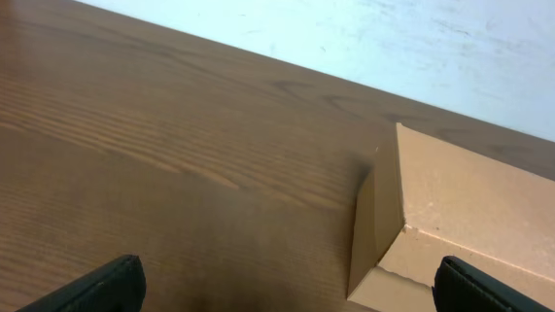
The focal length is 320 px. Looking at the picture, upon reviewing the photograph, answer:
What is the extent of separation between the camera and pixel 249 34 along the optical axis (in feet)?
1.935

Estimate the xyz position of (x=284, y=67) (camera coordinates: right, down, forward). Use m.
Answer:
(0.013, -0.163, 0.588)

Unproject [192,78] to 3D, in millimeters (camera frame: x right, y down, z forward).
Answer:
(-126, -116, 480)

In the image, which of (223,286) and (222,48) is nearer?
(223,286)

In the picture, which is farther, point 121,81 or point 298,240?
point 121,81

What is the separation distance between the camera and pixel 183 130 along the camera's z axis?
380 mm

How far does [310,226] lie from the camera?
0.311 metres

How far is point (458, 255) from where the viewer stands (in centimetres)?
19.1

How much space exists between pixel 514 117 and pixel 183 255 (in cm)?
66.5

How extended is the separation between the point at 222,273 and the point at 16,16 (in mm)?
534

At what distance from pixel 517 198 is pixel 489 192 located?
0.084ft

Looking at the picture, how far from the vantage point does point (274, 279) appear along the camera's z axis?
10.19 inches

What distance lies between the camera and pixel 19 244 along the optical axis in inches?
9.23

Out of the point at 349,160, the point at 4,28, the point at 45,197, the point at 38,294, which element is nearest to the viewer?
the point at 38,294

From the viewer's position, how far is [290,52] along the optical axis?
0.599 m

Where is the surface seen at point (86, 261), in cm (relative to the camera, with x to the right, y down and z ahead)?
(-14.2, 7.9, 23.6)

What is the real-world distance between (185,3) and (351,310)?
562mm

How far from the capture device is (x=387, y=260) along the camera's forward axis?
0.205m

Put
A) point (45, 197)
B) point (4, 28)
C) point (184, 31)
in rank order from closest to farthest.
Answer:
point (45, 197) < point (4, 28) < point (184, 31)

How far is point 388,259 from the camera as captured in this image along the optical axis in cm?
20.4

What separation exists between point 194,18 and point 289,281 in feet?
1.675

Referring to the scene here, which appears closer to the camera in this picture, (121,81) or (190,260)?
(190,260)

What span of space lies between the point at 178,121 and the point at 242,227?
17.3cm
